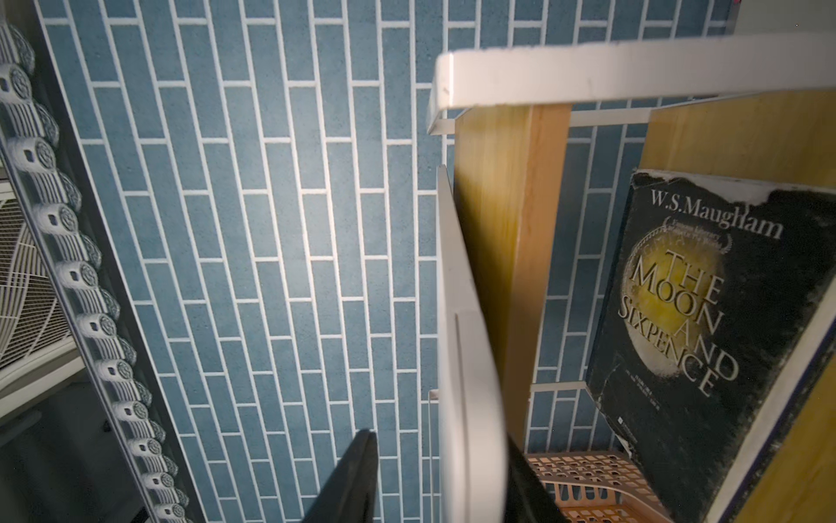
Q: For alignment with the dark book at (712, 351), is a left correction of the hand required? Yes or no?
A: No
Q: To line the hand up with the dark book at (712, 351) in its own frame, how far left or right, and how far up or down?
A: Right: 7.4 inches, then down: 1.6 inches
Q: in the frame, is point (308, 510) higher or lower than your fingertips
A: Lower
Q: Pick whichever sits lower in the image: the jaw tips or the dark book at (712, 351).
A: The jaw tips
